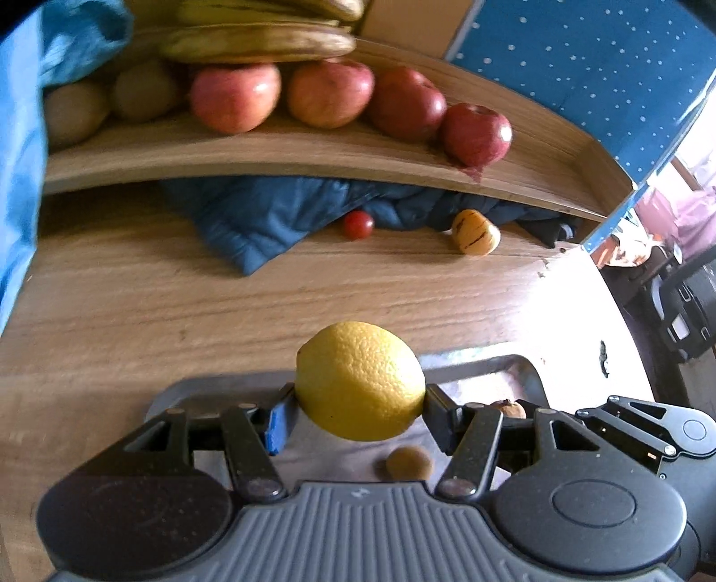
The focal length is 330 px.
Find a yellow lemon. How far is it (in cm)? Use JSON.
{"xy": [360, 381], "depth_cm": 12.4}
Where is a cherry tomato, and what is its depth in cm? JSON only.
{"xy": [358, 224], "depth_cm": 26.7}
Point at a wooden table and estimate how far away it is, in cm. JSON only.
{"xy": [178, 291], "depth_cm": 20.4}
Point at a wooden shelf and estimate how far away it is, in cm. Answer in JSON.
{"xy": [313, 156], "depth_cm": 21.5}
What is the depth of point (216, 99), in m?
0.16
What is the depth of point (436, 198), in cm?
29.3
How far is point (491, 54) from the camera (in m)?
0.25
